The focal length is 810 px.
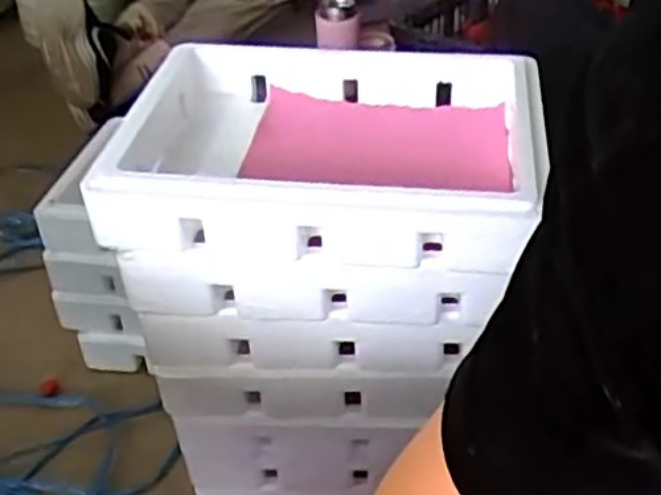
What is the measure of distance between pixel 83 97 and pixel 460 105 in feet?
3.790

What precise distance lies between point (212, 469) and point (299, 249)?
0.303 meters

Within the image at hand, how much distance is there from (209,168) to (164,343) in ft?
0.601

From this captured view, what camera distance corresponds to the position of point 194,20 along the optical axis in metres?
1.834

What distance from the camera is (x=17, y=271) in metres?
1.386

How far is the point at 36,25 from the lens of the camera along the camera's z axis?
206.7 centimetres

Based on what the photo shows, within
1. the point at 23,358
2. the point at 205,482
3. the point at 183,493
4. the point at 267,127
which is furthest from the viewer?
the point at 23,358

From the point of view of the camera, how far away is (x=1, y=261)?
1.385 meters

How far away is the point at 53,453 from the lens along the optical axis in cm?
103.9

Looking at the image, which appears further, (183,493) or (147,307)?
(183,493)

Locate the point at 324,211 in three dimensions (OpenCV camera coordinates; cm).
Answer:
(-0.4, -2.6, 59.3)

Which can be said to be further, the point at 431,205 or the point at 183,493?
the point at 183,493

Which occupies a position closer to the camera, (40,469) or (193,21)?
(40,469)

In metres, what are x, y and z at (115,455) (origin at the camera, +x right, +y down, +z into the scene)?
(-0.268, 0.260, 1.019)

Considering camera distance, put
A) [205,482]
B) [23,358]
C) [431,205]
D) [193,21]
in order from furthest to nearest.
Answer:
[193,21] > [23,358] > [205,482] > [431,205]

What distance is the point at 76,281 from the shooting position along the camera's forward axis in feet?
3.601

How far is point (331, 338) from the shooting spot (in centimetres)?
67.7

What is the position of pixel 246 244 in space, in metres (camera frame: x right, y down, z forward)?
(-0.064, -0.002, 0.623)

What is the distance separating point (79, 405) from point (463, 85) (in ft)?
2.226

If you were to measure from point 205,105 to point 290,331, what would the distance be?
0.277m

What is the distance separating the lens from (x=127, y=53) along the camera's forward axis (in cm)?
173.2

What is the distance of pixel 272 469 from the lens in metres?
0.805

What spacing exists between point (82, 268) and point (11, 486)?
284 millimetres
